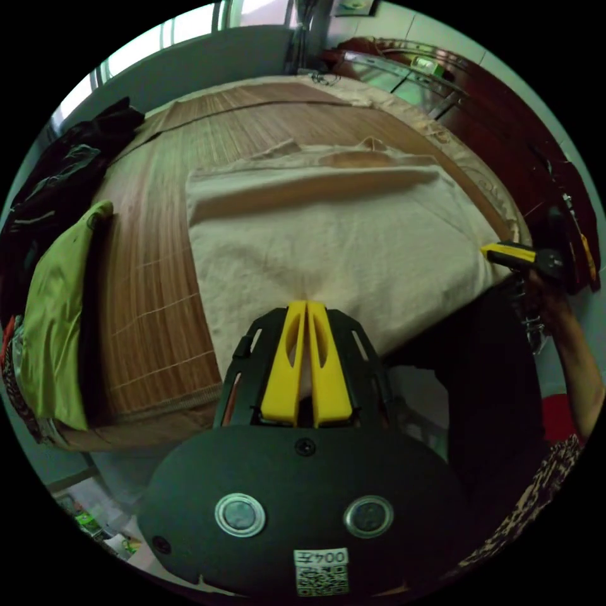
Q1. Say whether the spot at pixel (185, 360) is located less than 0.6 m from the camera that shot this.
A1. yep

Q2. Could you check if the spot at pixel (379, 162) is closer to the camera than 1.1 m?
A2. yep

Q3. Which of the spot at pixel (461, 282) and the spot at pixel (243, 292) is at the front, depth-wise?
A3. spot at pixel (243, 292)

Q4. If you measured straight from the spot at pixel (243, 292) to the spot at pixel (380, 224) with a ruler, what would you get in m? A rough figure will do. Number only.
A4. 0.38

Q5. Please tell me the depth of the spot at pixel (344, 297) as seen from the camera. In m, please. A rough figure will do. Number only.
A5. 0.35

Q6. distance camera the spot at pixel (168, 282)
In m, please. A rough figure will do. Number only.
A6. 0.33

Q7. How far from the camera would you say the spot at pixel (380, 224) is in m? A rough figure will do. Number only.
A7. 0.42

